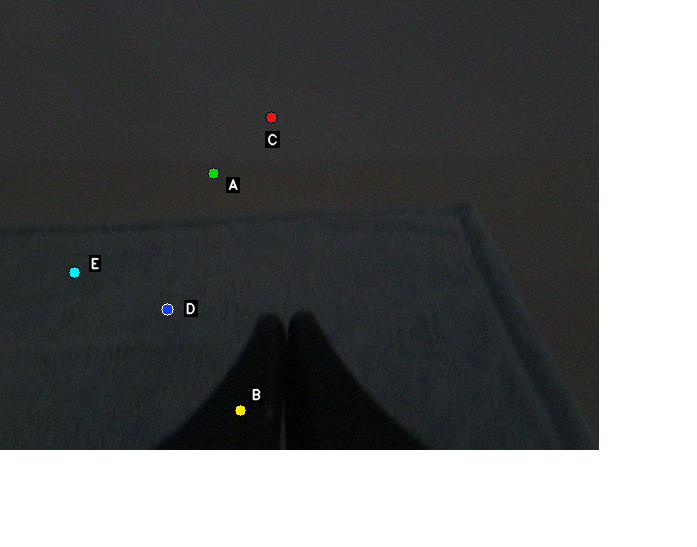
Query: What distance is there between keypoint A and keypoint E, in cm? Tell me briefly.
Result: That's roughly 24.1 centimeters.
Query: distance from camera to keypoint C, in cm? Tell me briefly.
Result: Somewhere near 66.4 centimeters.
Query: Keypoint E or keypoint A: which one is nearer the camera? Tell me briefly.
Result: Keypoint E sits closer.
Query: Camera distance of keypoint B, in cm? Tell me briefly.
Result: Roughly 7.7 centimeters from the viewpoint.
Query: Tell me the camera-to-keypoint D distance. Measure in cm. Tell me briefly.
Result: Roughly 43.7 centimeters.
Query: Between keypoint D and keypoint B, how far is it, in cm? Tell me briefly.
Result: Just about 37.7 centimeters.
